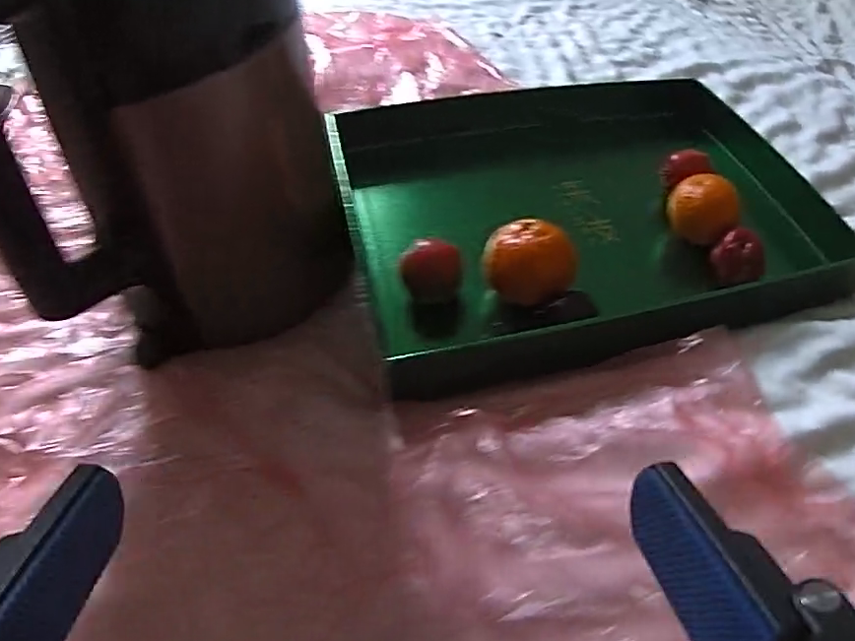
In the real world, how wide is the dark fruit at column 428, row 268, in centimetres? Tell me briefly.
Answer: It's about 3.2 cm across.
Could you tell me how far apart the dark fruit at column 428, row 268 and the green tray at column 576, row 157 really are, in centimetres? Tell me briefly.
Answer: Straight line: 17.4 cm.
